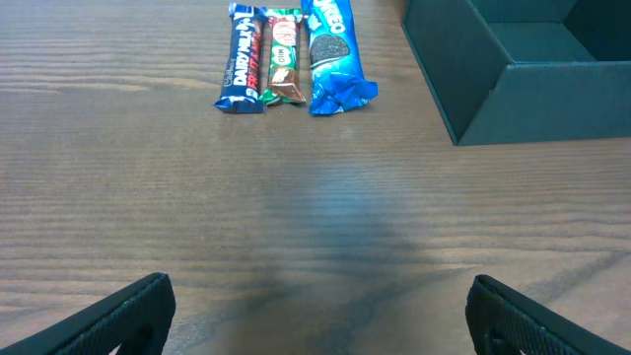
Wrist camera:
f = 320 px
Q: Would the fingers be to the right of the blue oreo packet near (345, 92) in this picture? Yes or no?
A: No
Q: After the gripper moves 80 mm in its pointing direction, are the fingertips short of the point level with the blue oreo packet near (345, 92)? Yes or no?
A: Yes
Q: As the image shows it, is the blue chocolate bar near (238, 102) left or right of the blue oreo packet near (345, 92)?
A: left
